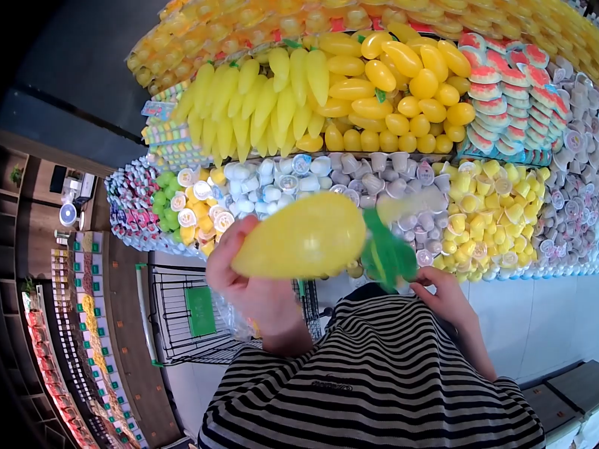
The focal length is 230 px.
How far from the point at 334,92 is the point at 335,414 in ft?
1.568

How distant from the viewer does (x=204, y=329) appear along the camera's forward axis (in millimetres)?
1076

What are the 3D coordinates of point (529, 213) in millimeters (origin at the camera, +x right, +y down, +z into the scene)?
(561, -37, 354)

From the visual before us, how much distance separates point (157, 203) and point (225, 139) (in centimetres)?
36.0

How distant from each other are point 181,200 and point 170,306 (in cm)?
63.7

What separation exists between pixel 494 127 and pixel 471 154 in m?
0.101

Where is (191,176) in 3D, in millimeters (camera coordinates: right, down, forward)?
(-338, -148, 648)

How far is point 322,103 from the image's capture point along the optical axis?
37.6 cm

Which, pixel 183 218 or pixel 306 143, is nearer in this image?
pixel 306 143

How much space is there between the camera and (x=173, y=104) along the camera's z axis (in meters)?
0.492

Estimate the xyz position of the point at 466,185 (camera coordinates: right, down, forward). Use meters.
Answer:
(0.363, -0.091, 0.404)

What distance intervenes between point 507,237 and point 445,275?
0.256 metres

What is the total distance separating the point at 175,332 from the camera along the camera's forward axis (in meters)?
0.948

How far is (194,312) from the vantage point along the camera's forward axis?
1.060m

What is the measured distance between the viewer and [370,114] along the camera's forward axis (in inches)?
14.71

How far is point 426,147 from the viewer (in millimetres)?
415

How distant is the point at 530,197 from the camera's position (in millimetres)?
344

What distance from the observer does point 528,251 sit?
37.5 cm

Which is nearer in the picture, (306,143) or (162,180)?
(306,143)

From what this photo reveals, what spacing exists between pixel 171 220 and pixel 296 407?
668mm
